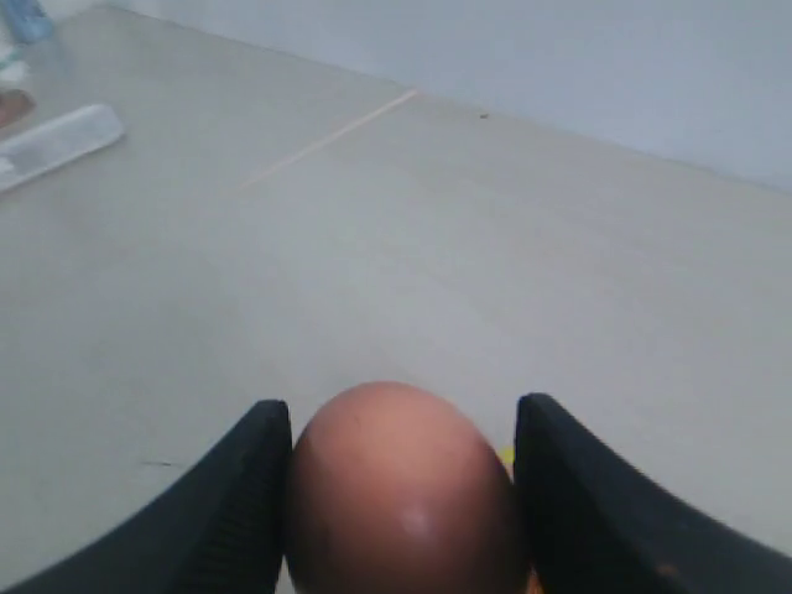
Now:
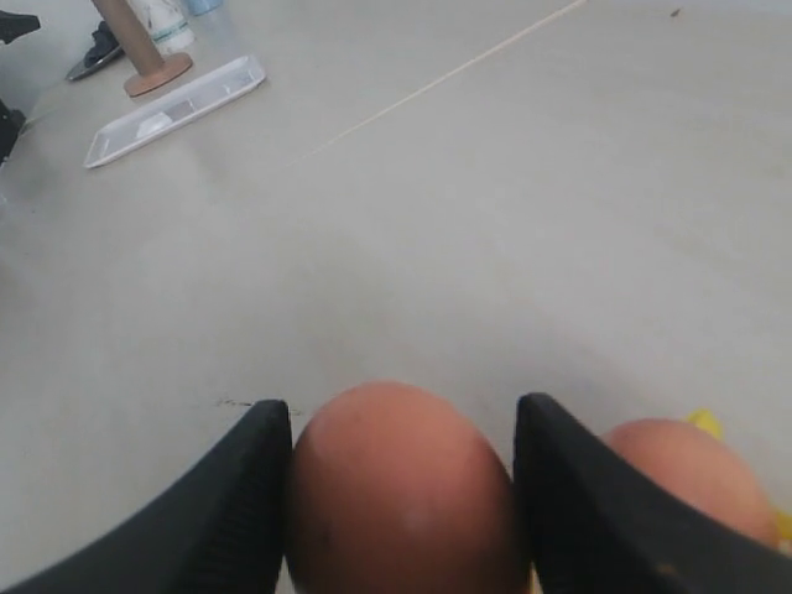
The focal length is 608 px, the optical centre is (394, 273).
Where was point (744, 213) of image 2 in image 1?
[529, 289]
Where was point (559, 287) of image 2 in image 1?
[407, 347]
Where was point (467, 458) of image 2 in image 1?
moved
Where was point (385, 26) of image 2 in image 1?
[243, 90]
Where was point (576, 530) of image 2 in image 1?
on the gripper
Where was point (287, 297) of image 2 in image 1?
[178, 360]
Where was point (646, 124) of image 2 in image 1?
[465, 212]
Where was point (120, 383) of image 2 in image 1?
[17, 449]
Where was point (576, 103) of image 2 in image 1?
[414, 188]
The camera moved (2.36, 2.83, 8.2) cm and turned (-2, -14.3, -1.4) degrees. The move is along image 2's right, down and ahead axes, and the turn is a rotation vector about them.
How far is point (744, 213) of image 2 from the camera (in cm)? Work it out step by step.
In image 1: (529, 289)
Lens distortion: small
Corrected for the turn = (529, 289) rotated by (2, 14.3, 1.4) degrees = (701, 274)
Shift in y = 274 − 213 = 61 px
Pixels from centre = 274 − 273 = 1 px
Depth = (focal length × move down − pixels from centre × move ahead) / shift = (608 × 2.83 − 1 × 8.2) / 61 = (1720.64 − 8.2) / 61 = 1712.44 / 61 = 28.1 cm
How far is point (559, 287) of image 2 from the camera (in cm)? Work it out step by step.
In image 1: (407, 347)
Lens distortion: small
Corrected for the turn = (407, 347) rotated by (2, 14.3, 1.4) degrees = (561, 330)
Shift in y = 330 − 287 = 43 px
Pixels from centre = 330 − 273 = 57 px
Depth = (focal length × move down − pixels from centre × move ahead) / shift = (608 × 2.83 − 57 × 8.2) / 43 = (1720.64 − 467.4) / 43 = 1253.24 / 43 = 29.1 cm
